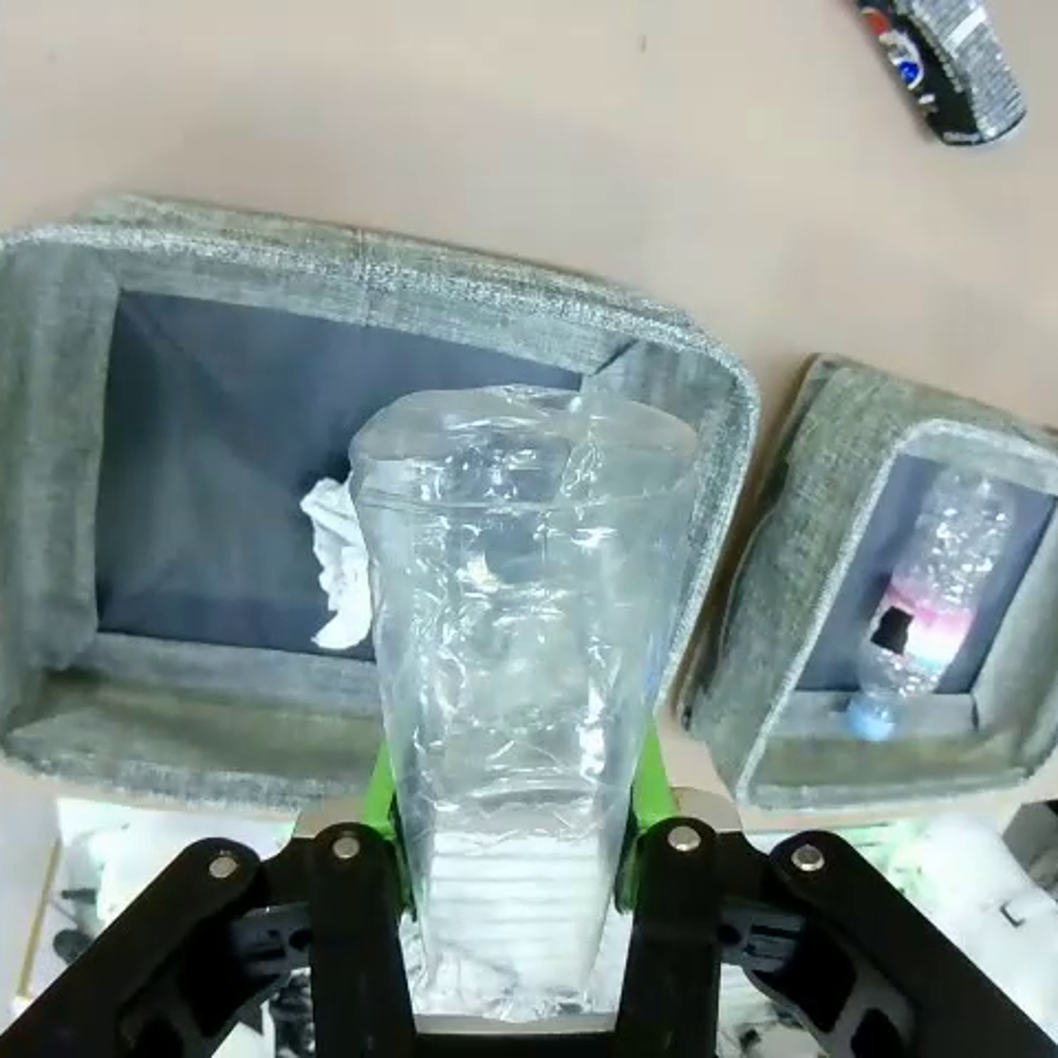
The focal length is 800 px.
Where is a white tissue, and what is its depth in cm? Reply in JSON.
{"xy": [325, 508], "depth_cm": 33.5}
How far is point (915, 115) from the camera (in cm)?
32.2
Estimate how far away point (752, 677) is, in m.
0.37
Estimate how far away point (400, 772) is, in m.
0.12
